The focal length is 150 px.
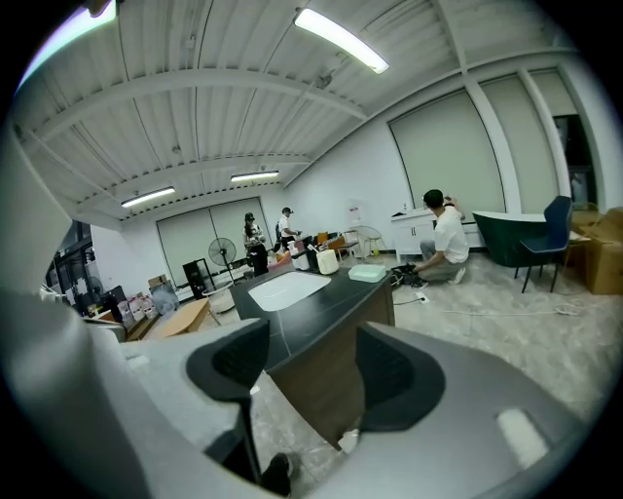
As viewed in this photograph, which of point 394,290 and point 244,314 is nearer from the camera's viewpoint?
point 244,314

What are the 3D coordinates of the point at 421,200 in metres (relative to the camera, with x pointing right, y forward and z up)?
(1.928, 2.246, 0.901)

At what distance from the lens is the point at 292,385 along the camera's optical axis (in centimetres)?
24.7

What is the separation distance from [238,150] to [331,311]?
131.17 inches

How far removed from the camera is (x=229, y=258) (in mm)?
3755

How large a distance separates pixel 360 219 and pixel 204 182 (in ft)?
13.107

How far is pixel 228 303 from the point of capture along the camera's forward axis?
2316mm

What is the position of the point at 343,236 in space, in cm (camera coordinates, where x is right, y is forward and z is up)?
(74.7, 380.0, 35.7)

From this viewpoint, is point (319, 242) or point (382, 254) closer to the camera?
point (382, 254)

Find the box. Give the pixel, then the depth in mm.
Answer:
[368, 274], 465 mm

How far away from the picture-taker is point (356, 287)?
44.9 centimetres

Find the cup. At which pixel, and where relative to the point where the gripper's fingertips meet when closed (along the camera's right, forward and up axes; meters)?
(328, 261), offset (0.065, 0.506, 0.003)

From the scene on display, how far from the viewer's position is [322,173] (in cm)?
369.6

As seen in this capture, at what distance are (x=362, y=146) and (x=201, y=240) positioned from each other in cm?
496.7

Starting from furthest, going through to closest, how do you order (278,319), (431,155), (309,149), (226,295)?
(309,149) → (226,295) → (431,155) → (278,319)

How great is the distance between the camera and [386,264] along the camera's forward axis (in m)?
2.401

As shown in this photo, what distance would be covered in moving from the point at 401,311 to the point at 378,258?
1731mm

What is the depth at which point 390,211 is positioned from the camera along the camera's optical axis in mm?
2675

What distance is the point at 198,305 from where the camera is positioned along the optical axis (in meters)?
1.556
